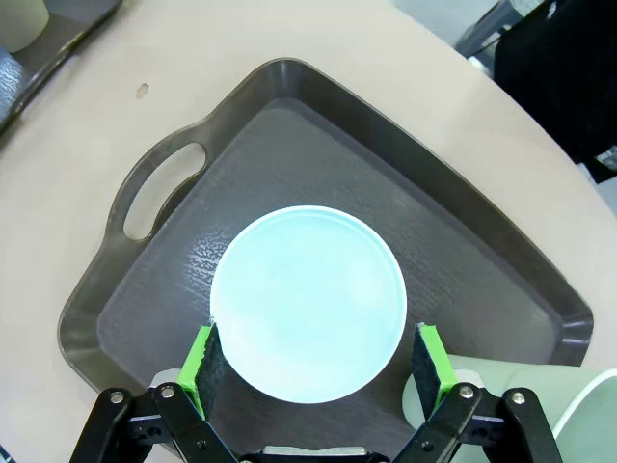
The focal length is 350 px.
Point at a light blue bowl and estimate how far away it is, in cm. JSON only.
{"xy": [309, 299], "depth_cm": 19.5}
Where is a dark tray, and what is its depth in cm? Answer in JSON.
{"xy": [290, 140], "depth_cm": 26.5}
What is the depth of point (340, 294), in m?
0.20
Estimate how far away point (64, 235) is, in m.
0.23
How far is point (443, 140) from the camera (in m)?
0.29
